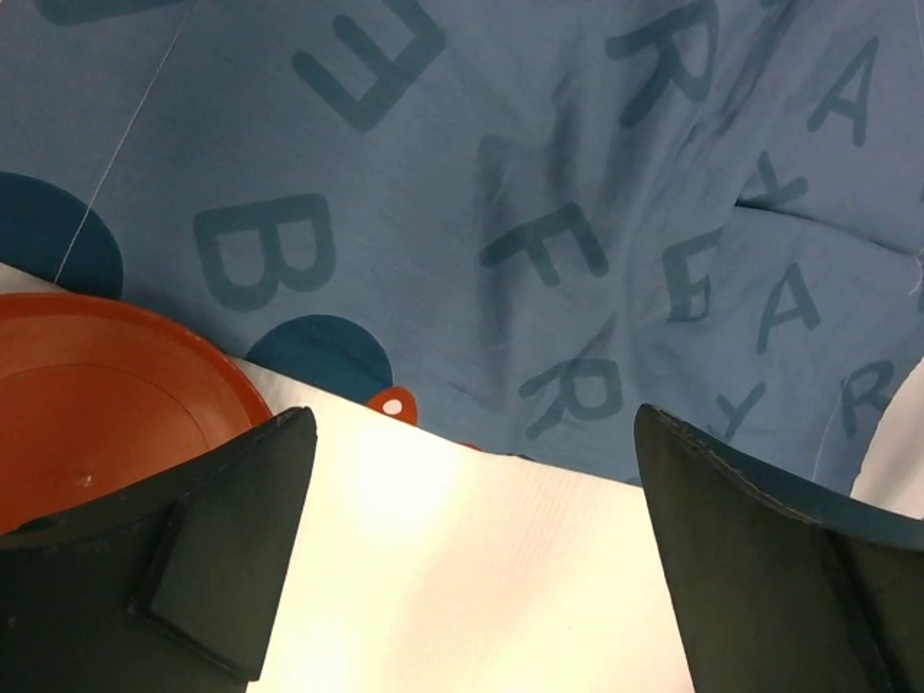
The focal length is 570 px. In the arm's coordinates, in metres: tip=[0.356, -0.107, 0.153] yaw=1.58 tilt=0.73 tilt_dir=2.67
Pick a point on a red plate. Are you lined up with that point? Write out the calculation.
Red plate: pixel (113, 396)
Where the gripper would land, going straight down: (368, 327)
Gap right in the picture ≈ -0.110 m
Gap up in the picture ≈ -0.022 m
Picture right, in the arm's axes = (cos(yaw), sin(yaw)) = (cos(1.58), sin(1.58)) = (-0.009, 1.000)
Picture up, in the arm's axes = (-sin(yaw), cos(yaw)) = (-1.000, -0.009)
Move = gap right · picture right + gap up · picture up = -0.110 · (-0.009, 1.000) + (-0.022) · (-1.000, -0.009) = (0.023, -0.110) m
Goal = tip + move = (0.356, -0.107) + (0.023, -0.110) = (0.379, -0.217) m
Distance to move = √(0.023² + (-0.110)²) = 0.112 m
Lined up (within 0.02 m)? 0.112 ≥ 0.02, so no
